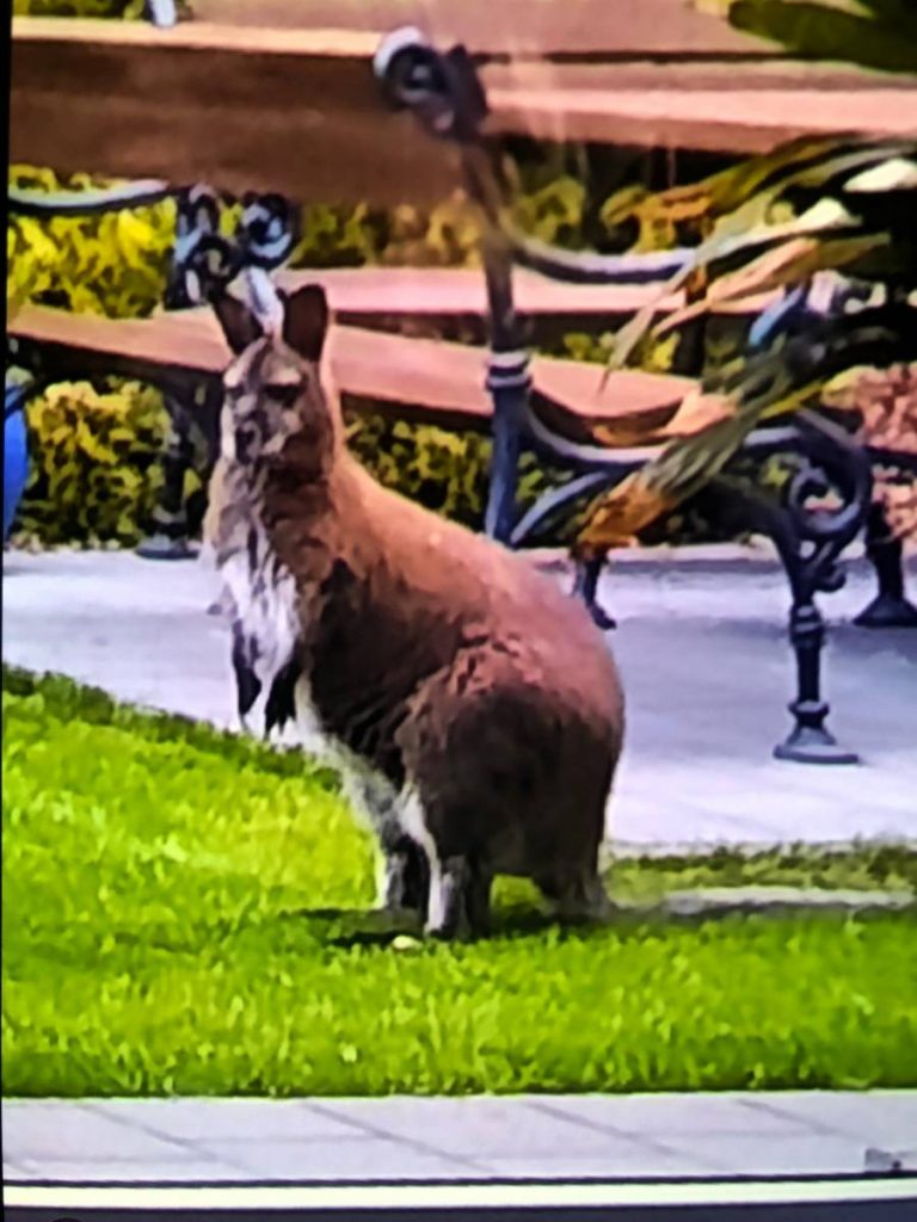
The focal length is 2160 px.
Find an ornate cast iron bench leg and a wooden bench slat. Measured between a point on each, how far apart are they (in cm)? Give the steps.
Ornate cast iron bench leg: at (811, 565), depth ≈ 254.9 cm
Wooden bench slat: at (369, 369), depth ≈ 251.0 cm
Difference in the image plane ≈ 56.6 cm
Depth difference = 254.9 - 251.0 = 3.9 cm
Distance = sqrt(difference in the image plane^2 + depth difference^2) = sqrt(56.6^2 + 3.9^2) = 56.7 cm
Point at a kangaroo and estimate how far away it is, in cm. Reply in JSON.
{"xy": [408, 647], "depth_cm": 252.2}
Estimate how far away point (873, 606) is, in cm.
254.4
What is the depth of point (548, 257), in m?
2.512
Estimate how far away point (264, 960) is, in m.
2.509
